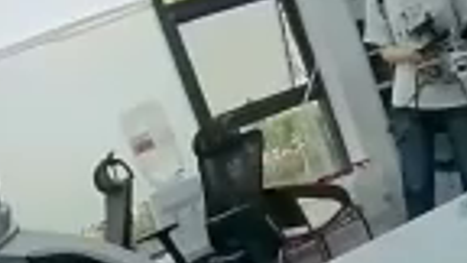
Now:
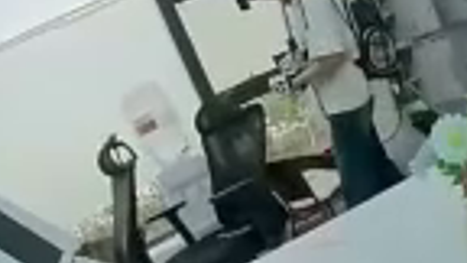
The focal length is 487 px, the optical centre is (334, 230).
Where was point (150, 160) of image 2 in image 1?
[145, 180]
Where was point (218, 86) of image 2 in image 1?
[216, 109]
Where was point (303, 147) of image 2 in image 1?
[297, 175]
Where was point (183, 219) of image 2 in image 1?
[174, 240]
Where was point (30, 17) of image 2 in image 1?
[32, 28]
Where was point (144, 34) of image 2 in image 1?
[145, 52]
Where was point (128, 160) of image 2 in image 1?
[124, 178]
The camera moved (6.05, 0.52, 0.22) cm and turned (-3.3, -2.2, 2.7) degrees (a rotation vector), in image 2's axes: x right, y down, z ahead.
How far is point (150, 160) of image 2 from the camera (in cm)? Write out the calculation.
In image 1: (145, 180)
Lens distortion: too large to triangulate
Depth by eye ≈ 271.7 cm
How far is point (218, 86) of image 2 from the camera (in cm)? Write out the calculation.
In image 1: (216, 109)
Lens distortion: too large to triangulate
Depth by eye ≈ 329.8 cm
